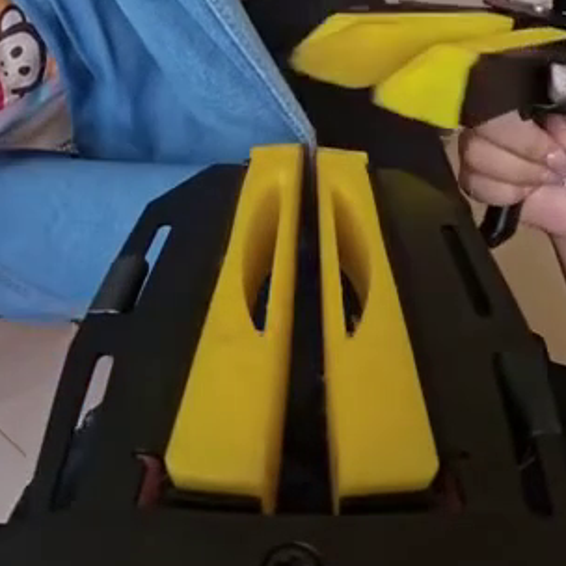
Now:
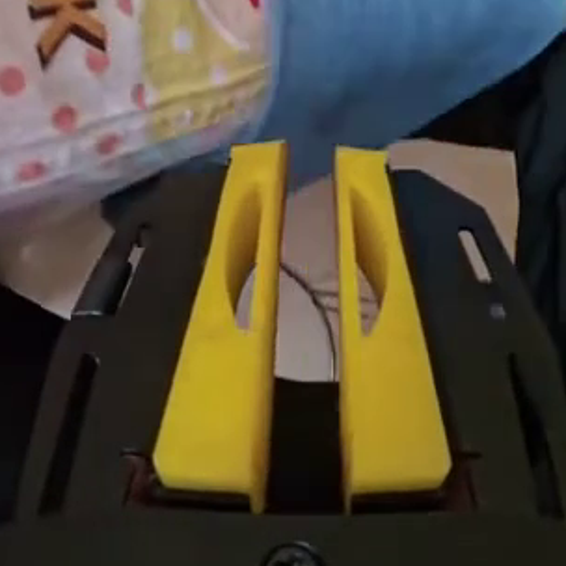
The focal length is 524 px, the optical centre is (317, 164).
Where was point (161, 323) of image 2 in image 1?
on the gripper
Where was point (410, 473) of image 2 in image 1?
on the gripper
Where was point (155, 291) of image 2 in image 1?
on the gripper
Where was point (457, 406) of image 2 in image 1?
on the gripper
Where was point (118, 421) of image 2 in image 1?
on the gripper
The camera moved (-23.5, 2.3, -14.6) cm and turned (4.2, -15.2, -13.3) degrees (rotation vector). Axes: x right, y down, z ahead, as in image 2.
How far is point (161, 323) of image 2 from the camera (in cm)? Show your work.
In image 1: it moves with the camera, so can't triangulate
Depth by eye ≈ 8.0 cm
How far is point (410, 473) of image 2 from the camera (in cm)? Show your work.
In image 1: it moves with the camera, so can't triangulate
Depth by eye ≈ 6.1 cm
